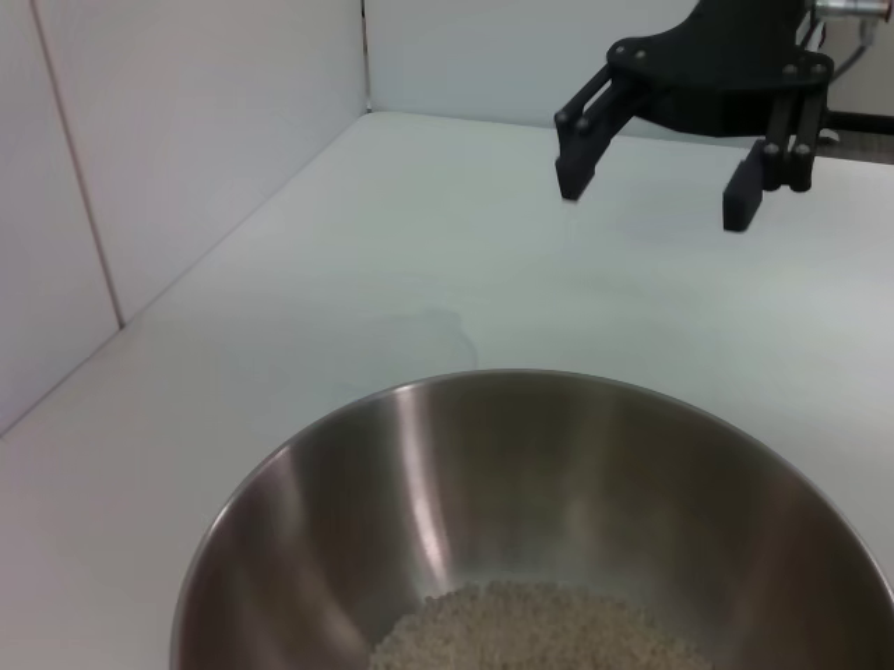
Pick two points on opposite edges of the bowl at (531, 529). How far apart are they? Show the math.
Real size ≈ 20.6 cm
Edges: (217, 519), (844, 519)
Size in the image = 844 - 217 = 627 px
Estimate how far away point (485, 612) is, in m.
0.358
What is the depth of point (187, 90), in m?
0.557
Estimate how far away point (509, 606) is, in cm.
35.9
